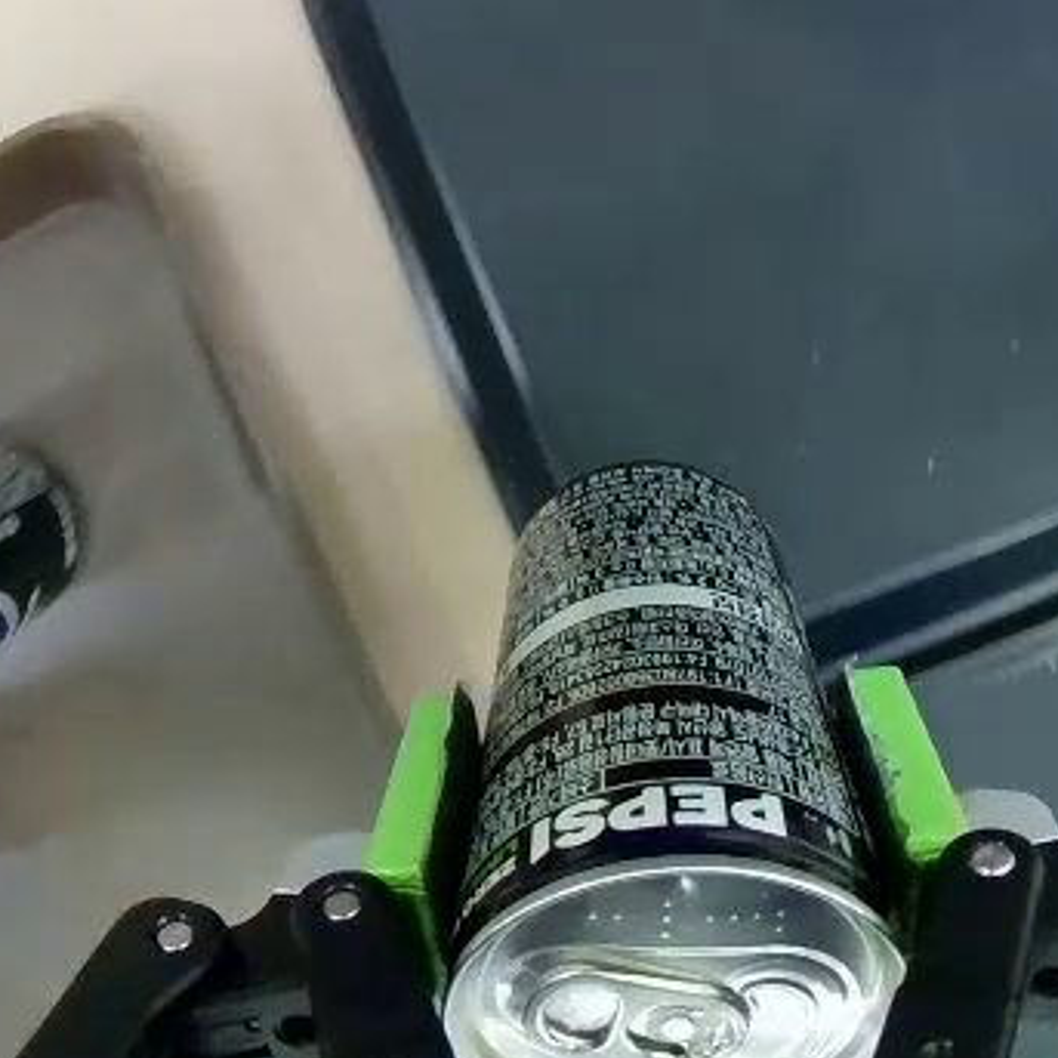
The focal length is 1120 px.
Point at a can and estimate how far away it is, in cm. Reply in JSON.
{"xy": [673, 945], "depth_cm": 9.5}
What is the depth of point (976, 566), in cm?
29.7
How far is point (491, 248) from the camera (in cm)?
28.2
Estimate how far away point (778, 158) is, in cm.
27.6
